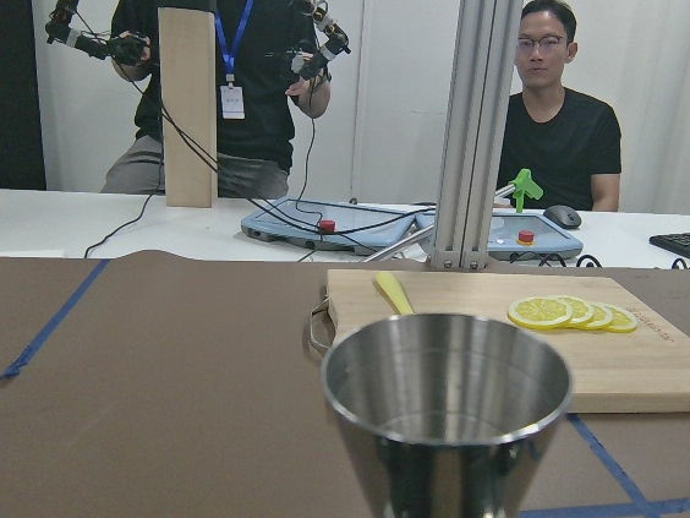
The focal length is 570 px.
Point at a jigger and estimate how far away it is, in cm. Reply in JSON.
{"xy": [449, 403], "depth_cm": 14.0}
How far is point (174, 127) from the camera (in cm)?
114.9
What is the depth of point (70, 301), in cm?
52.4
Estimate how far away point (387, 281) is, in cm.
57.0
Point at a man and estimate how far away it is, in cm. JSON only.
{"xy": [560, 136], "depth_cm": 175.7}
